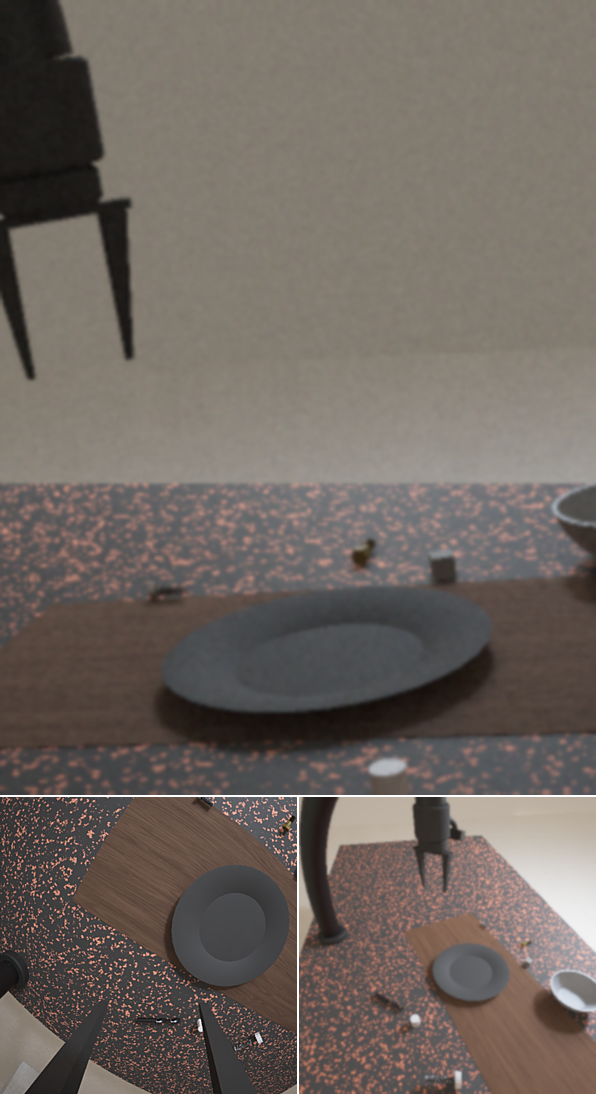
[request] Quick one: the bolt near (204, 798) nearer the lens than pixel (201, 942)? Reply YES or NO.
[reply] YES
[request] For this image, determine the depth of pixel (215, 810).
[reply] 245 millimetres
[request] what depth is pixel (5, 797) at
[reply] 253 millimetres
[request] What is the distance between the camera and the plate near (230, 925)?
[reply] 307 millimetres
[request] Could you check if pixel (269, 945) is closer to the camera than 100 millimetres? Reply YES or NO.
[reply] NO
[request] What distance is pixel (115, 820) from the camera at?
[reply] 267 millimetres
